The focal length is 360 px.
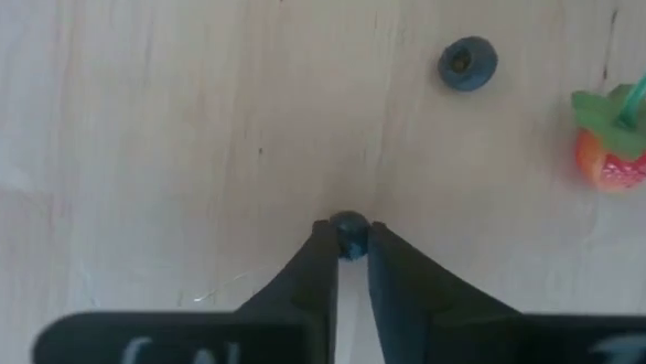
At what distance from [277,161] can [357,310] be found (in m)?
0.052

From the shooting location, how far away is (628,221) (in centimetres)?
11.4

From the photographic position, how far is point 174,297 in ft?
0.353

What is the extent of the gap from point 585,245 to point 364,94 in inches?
3.35

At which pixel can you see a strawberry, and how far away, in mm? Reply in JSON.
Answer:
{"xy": [617, 154], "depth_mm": 93}

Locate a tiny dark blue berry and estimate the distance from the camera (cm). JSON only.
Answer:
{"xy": [347, 231], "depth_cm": 10.5}

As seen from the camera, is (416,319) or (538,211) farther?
(538,211)

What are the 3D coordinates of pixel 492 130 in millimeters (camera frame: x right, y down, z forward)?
(51, -16, 109)

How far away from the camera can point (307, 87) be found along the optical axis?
0.344ft

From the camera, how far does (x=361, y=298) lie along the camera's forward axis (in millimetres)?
110

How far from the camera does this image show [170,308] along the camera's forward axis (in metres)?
0.108

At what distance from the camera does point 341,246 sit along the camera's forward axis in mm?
105

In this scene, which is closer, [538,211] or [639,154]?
[639,154]

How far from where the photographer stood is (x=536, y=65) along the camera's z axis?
109 mm

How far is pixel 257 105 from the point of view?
104 mm

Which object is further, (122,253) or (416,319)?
(122,253)

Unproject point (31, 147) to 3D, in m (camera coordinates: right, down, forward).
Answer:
(-0.086, -0.010, 0.101)

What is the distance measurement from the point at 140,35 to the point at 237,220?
60mm
